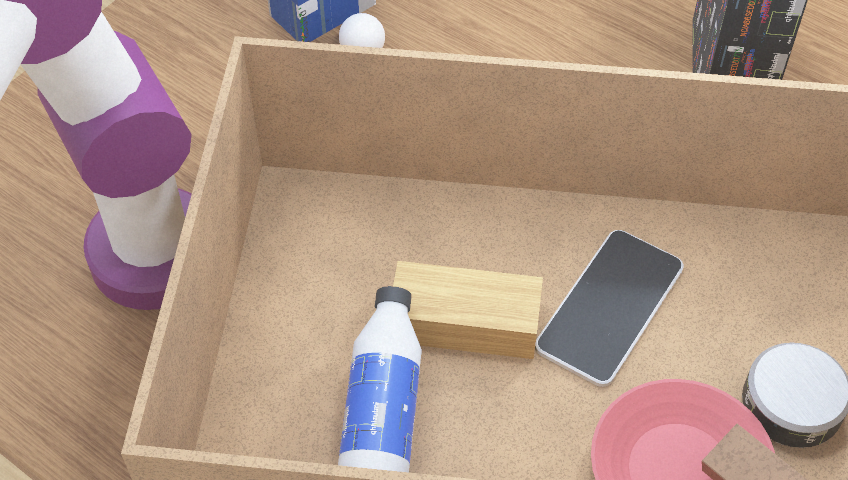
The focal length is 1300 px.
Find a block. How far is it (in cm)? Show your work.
Pixel: (472, 308)
Edges: (411, 303), (537, 318)
Apparent span = √((537 - 411)² + (318 - 303)²) = 127 px
Physical span ≈ 10.8 cm
Depth = focal length × physical span / apparent span = 1300 × 10.8 / 127 = 110.6 cm
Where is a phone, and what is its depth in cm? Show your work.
Pixel: (609, 308)
Edges: (574, 284), (645, 329)
Apparent span = √((645 - 574)² + (329 - 284)²) = 84 px
Physical span ≈ 7.6 cm
Depth = focal length × physical span / apparent span = 1300 × 7.6 / 84 = 117.6 cm
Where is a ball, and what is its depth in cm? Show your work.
Pixel: (362, 31)
Edges: (340, 28), (383, 31)
Apparent span = √((383 - 340)² + (31 - 28)²) = 43 px
Physical span ≈ 4.3 cm
Depth = focal length × physical span / apparent span = 1300 × 4.3 / 43 = 130.0 cm
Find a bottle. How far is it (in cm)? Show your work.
Pixel: (382, 388)
Edges: (350, 374), (418, 381)
Apparent span = √((418 - 350)² + (381 - 374)²) = 68 px
Physical span ≈ 5.6 cm
Depth = focal length × physical span / apparent span = 1300 × 5.6 / 68 = 107.1 cm
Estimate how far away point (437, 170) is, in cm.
123.4
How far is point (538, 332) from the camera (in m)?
1.148
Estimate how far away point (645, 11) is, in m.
1.383
